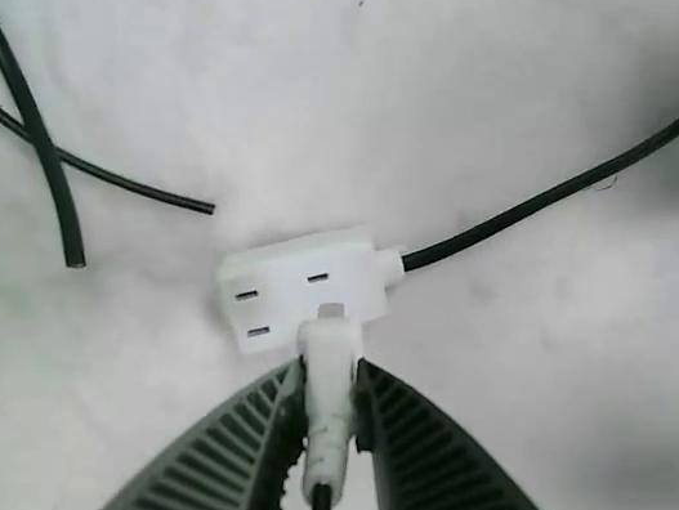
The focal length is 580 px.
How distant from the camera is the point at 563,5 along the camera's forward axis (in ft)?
0.552

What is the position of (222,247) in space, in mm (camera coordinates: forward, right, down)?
(196, -39, -2)

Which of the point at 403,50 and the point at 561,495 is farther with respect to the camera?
the point at 561,495

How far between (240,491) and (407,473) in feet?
0.088

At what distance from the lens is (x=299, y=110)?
0.181m

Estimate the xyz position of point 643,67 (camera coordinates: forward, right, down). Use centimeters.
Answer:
(17.2, 8.9, -5.5)

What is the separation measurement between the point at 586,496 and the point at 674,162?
125 mm

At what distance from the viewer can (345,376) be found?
123 mm

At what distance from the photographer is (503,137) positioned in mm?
180

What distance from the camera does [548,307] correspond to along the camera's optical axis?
0.639 ft

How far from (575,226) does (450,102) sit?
2.23 inches

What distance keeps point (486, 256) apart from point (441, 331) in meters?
0.030

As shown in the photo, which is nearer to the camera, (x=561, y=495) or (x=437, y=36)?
(x=437, y=36)

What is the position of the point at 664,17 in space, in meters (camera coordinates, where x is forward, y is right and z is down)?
(0.167, 0.093, -0.068)

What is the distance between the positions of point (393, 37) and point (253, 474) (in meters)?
0.131

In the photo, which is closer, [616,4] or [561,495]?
[616,4]

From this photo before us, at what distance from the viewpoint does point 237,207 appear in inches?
7.53

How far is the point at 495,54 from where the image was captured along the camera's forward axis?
17.3cm

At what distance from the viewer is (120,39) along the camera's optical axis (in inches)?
7.03

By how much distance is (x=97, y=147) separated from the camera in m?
0.188

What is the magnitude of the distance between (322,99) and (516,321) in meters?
0.097
